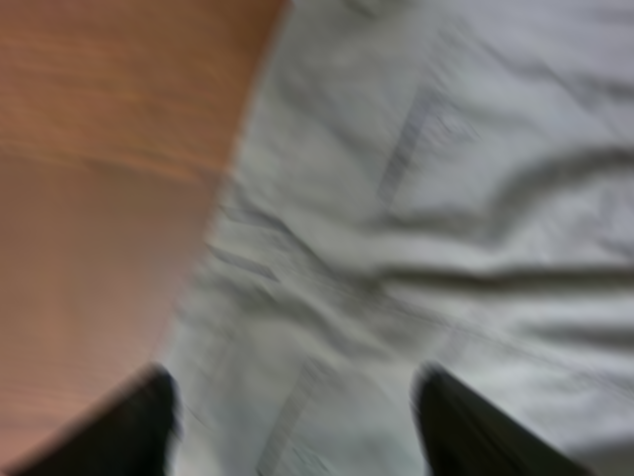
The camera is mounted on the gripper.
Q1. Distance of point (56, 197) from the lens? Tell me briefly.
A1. In this image, the depth of point (56, 197) is roughly 28.4 cm.

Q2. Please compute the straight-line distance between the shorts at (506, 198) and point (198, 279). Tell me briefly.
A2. A straight line from the shorts at (506, 198) to point (198, 279) would be 22.8 cm long.

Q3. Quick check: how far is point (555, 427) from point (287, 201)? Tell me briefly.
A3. Point (555, 427) and point (287, 201) sit about 27.3 cm from each other.

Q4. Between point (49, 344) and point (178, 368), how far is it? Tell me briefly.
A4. The estimated distance from point (49, 344) to point (178, 368) is 9.4 cm.

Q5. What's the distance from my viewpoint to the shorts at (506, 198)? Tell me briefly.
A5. The camera sees the shorts at (506, 198) at a depth of 31.5 cm.

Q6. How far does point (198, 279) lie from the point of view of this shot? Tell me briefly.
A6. From where the picture was taken, point (198, 279) is about 30.1 cm away.

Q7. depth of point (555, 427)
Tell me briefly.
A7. The range from the camera to point (555, 427) is 34.1 cm.

